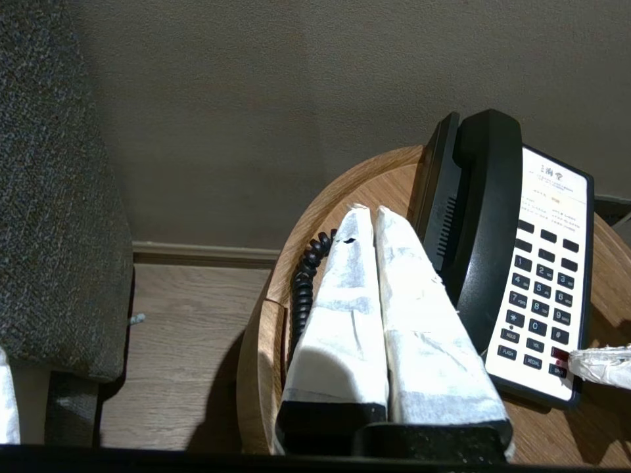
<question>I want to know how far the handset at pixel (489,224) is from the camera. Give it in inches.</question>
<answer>About 11.4 in.</answer>
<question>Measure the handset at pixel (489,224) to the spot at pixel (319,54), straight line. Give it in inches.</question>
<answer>About 9.4 in.</answer>
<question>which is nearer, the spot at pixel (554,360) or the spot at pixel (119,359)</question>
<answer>The spot at pixel (554,360).</answer>
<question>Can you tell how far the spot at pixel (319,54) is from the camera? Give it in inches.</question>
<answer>About 16.4 in.</answer>
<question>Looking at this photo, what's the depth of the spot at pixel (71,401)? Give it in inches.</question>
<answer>About 21.1 in.</answer>
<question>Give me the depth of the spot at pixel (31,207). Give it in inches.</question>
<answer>About 12.2 in.</answer>
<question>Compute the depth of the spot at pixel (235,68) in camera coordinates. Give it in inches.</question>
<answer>About 16.6 in.</answer>
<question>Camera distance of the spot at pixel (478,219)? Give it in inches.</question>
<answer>About 11.4 in.</answer>
